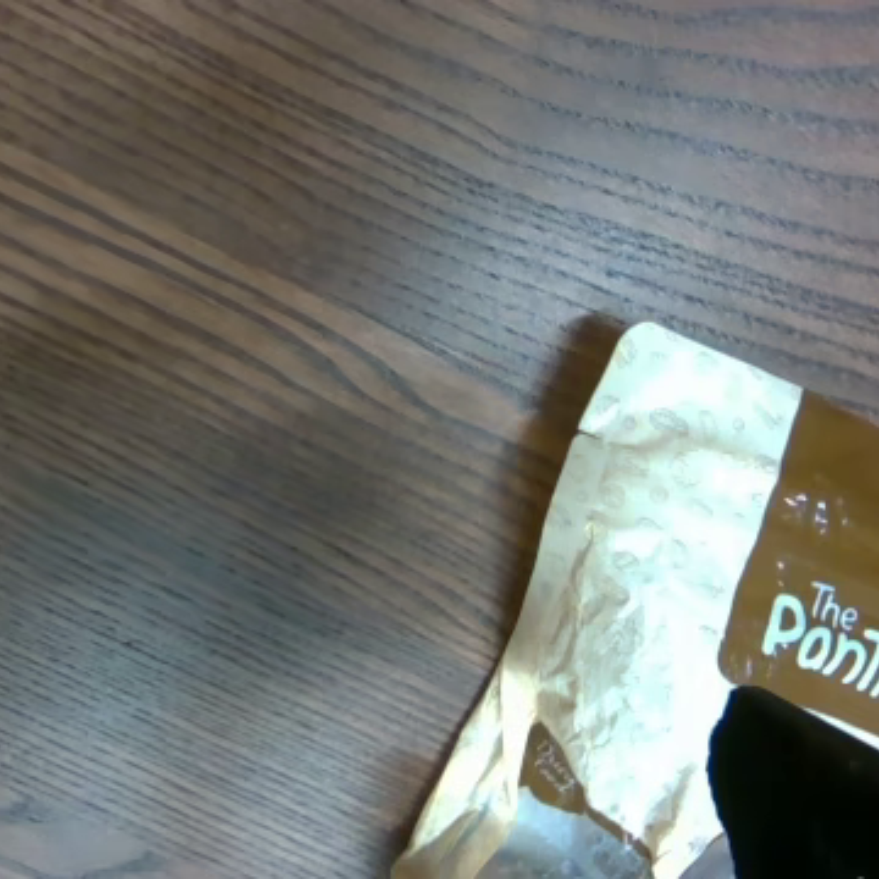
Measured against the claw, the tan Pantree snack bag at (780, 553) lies right.
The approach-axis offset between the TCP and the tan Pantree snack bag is 7.3 centimetres.
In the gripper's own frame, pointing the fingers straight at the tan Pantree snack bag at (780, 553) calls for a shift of 10.0 centimetres to the right and 2.5 centimetres down.
